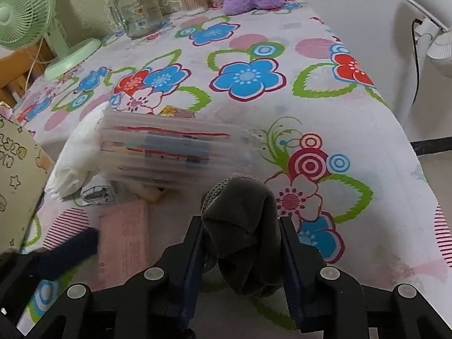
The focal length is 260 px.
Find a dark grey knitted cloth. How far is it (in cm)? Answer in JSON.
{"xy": [239, 211], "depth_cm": 9.8}
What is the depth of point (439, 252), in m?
0.11
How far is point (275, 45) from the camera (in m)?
0.31
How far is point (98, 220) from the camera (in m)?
0.17
